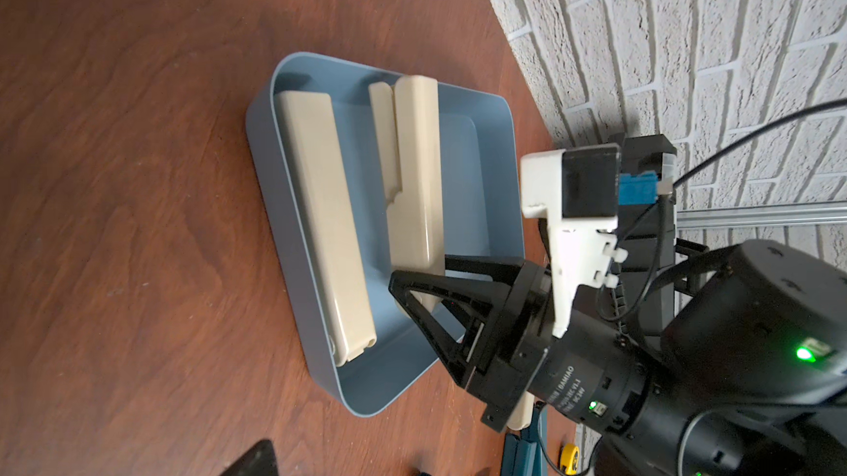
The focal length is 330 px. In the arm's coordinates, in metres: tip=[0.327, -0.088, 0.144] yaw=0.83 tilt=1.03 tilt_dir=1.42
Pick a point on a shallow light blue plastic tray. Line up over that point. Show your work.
Shallow light blue plastic tray: pixel (478, 142)
Spot straight below the gripper: (234, 367)
Gap right in the image ≈ 0.246 m
Gap up in the image ≈ 0.184 m
Image right, in the arm's axes = (cos(yaw), sin(yaw)) = (cos(0.83), sin(0.83)) = (0.675, 0.738)
Image up, in the arm's axes = (-sin(yaw), cos(yaw)) = (-0.738, 0.675)
Move = gap right × image right + gap up × image up = 0.246 × (0.675, 0.738) + 0.184 × (-0.738, 0.675) = (0.030, 0.306) m
New position = tip + move = (0.327, -0.088) + (0.030, 0.306) = (0.357, 0.218) m
Length of the move = √(0.030² + 0.306²) = 0.307 m
Lined up to begin with (within 0.02 m)? 0.307 ≥ 0.02, so no
